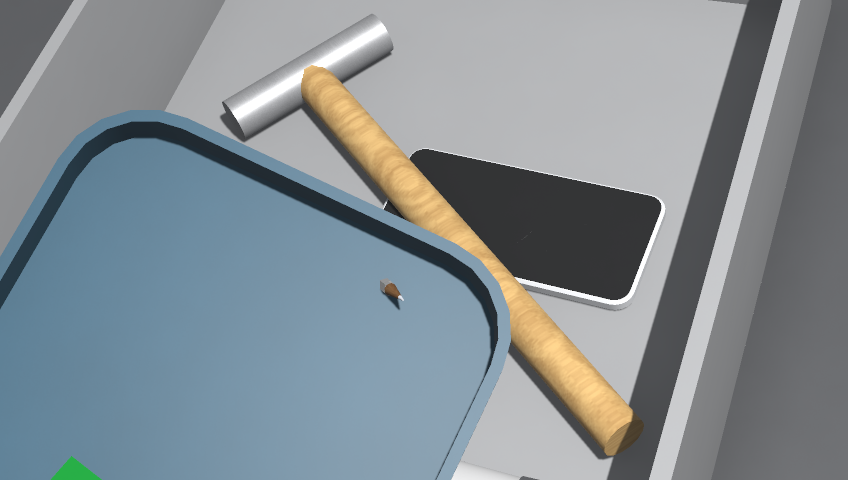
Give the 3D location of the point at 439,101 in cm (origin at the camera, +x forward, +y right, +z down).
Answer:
(91.1, 1.0, -8.5)

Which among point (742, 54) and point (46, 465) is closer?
point (46, 465)

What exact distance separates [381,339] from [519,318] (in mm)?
98

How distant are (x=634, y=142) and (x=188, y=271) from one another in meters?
0.29

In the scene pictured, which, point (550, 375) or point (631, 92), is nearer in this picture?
point (550, 375)

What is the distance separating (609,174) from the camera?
85.4 cm

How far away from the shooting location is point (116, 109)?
89.4 centimetres

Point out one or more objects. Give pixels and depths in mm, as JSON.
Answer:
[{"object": "hammer", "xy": [431, 213], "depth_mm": 828}]

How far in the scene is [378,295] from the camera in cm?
71.7

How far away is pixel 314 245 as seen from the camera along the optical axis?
0.72 m

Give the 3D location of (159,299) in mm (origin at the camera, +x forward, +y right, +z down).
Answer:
(712, -127, 29)

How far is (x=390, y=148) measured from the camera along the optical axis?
0.86 m

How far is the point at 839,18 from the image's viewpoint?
897 mm

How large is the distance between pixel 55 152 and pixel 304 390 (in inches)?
9.46

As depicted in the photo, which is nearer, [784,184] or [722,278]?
[722,278]

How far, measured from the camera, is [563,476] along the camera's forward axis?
74.7cm

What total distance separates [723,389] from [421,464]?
0.15 metres

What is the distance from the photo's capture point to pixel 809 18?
0.80 metres
